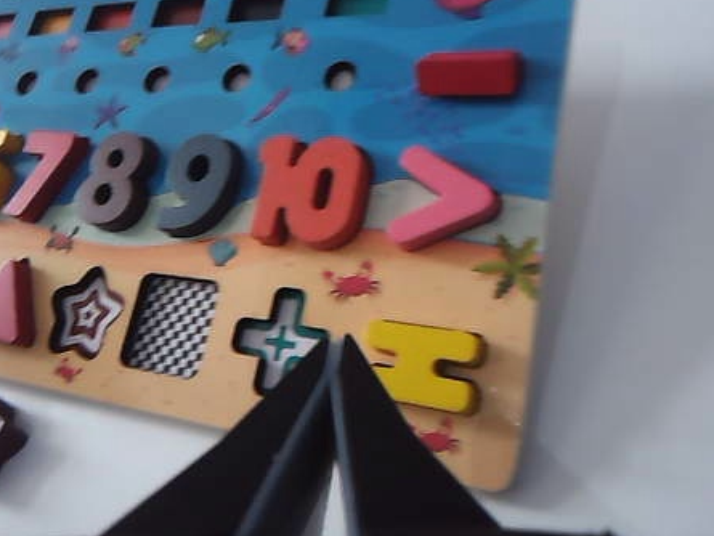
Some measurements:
Would you say point (40, 73) or point (366, 151) is farther from the camera? point (40, 73)
How far from the camera would you say point (24, 332) is? ~27.3 cm
Along the viewing direction, how far away is point (417, 113)? ~24.3 cm
How far away does point (491, 209) sit from the point where this was shot? ~21.5 cm
How far is point (401, 137) from where the picture was taken? ~24.2 cm
If you measured straight from point (366, 151) to point (10, 506) with a ruler, what would you get? ~16.5 cm
Point (10, 506) is how far from the camera? ~24.7 cm
